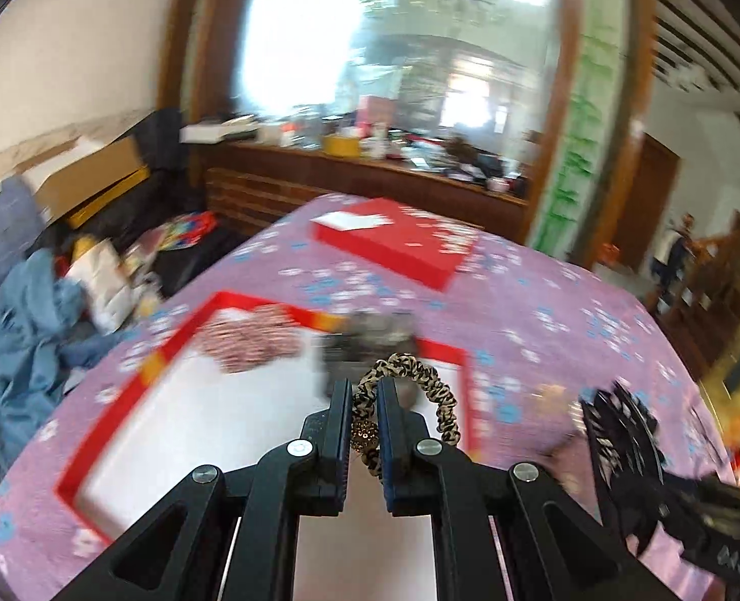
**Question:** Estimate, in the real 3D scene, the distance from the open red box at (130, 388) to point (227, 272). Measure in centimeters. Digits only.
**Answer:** 22.8

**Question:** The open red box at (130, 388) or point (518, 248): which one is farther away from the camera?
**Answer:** point (518, 248)

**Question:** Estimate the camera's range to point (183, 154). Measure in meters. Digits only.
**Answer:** 0.985

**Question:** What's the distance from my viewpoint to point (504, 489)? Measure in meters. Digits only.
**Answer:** 0.062

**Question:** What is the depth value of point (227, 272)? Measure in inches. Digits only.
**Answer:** 15.1

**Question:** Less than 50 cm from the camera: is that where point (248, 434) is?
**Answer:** Yes.

